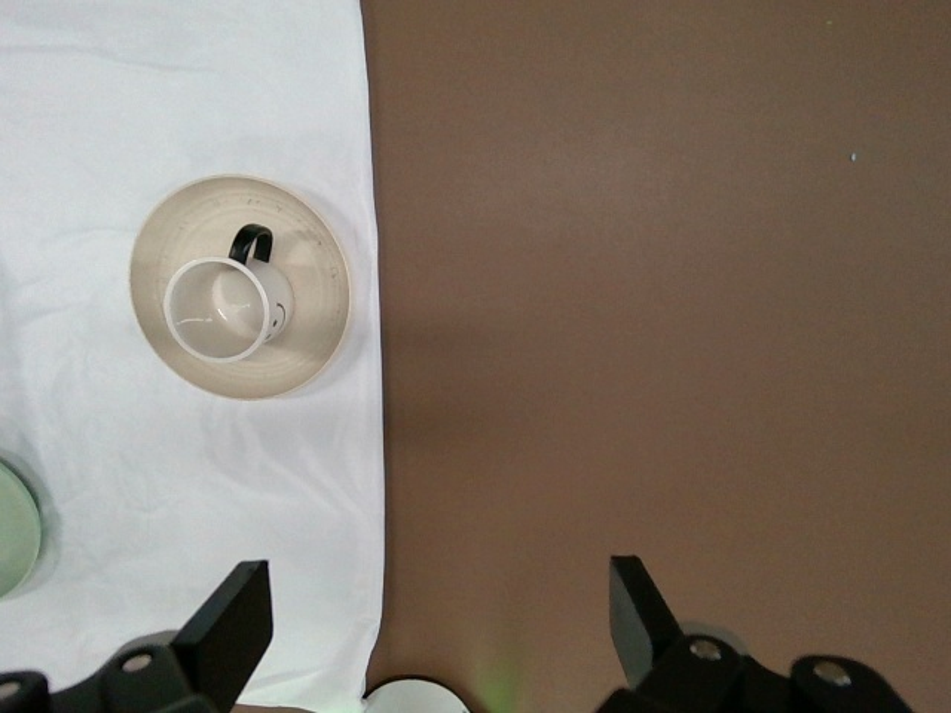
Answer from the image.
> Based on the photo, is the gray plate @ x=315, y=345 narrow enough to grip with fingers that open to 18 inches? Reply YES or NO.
YES
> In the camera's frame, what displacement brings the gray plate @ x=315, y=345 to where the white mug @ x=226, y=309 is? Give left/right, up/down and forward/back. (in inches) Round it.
4 inches left / 1 inch up / 0 inches back
